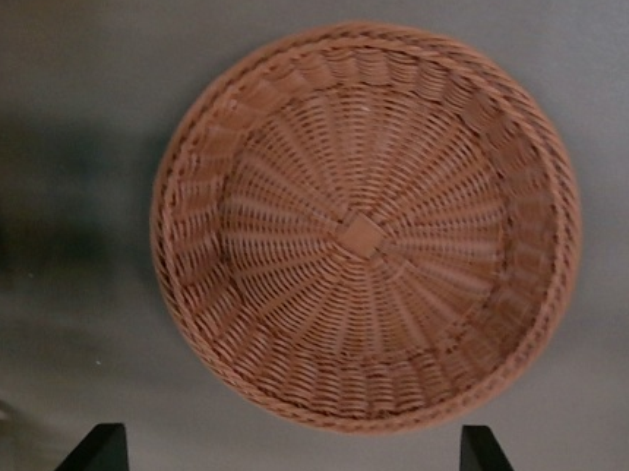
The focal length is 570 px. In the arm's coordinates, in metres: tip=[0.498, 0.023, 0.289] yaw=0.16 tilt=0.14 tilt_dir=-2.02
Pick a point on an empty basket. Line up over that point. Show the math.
Empty basket: pixel (366, 225)
Going straight down, the gripper lands at: (351, 219)
Gap right in the picture ≈ 0.012 m
Gap up in the picture ≈ -0.004 m
Picture right, in the arm's axes = (cos(yaw), sin(yaw)) = (cos(0.16), sin(0.16)) = (0.987, 0.159)
Picture up, in the arm's axes = (-sin(yaw), cos(yaw)) = (-0.159, 0.987)
Move = gap right × picture right + gap up × picture up = 0.012 × (0.987, 0.159) + (-0.004) × (-0.159, 0.987) = (0.012, -0.002) m
Target = tip + move = (0.498, 0.023) + (0.012, -0.002) = (0.510, 0.021) m
Distance to move = √(0.012² + (-0.002)²) = 0.012 m
Already lined up (within 0.02 m)? 0.012 < 0.02, so yes
